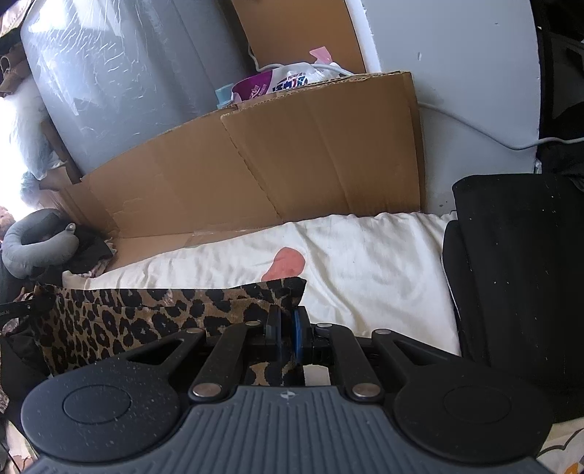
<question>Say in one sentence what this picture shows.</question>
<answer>A black gripper is at a piece of animal-print fabric above a white cloth, with a cardboard box behind it.</answer>
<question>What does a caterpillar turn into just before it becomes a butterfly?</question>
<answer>A chrysalis, or pupa</answer>
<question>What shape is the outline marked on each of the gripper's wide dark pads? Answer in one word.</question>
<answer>Oval</answer>
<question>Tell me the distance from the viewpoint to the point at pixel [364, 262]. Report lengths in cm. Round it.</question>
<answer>32 cm</answer>
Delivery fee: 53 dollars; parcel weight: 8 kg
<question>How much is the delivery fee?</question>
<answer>The delivery fee is 53 dollars.</answer>
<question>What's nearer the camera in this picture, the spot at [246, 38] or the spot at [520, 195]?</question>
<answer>the spot at [520, 195]</answer>
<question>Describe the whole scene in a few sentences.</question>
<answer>A dark gripper reaches in from the bottom of the view, beside spotted brown and black fabric with a black edge. Under it lies a white cloth with a reddish patch, and behind that stands an open cardboard box. Grey surfaces rise in the background, with dark items on the left and a large black object on the right.</answer>
